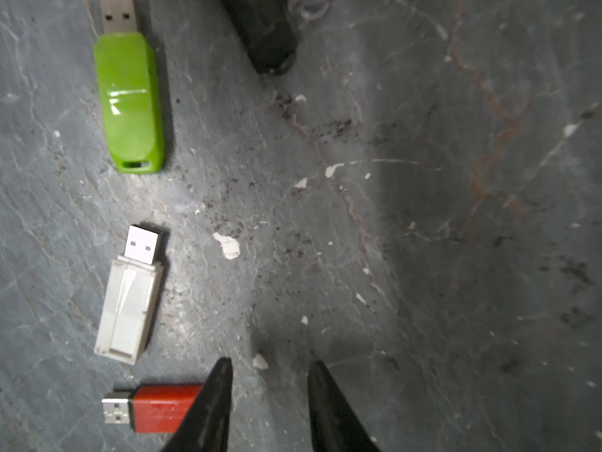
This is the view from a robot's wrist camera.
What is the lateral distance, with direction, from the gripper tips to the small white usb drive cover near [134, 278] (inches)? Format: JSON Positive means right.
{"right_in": -2.2}
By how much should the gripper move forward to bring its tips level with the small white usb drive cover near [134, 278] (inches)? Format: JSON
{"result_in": 0.8}
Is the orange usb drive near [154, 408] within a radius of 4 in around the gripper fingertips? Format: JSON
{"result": true}
